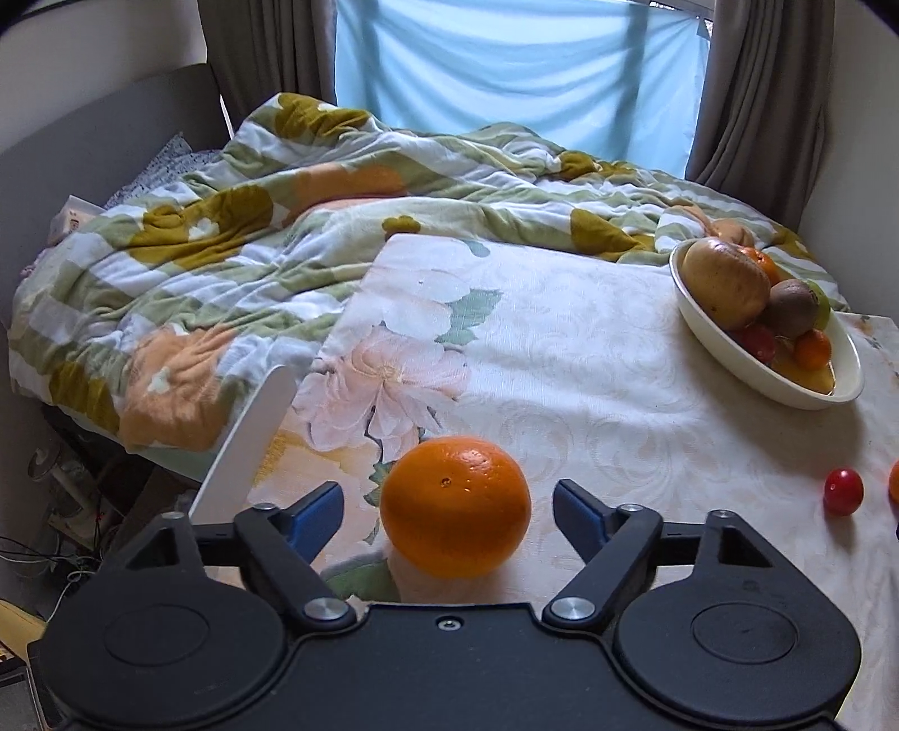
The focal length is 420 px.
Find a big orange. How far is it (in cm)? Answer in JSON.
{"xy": [455, 508], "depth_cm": 14.1}
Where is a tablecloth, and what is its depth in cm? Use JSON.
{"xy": [590, 360], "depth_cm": 24.8}
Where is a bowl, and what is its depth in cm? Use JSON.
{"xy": [708, 332], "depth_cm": 23.3}
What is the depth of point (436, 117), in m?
1.255
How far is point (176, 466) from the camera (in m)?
0.529
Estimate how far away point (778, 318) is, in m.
0.233
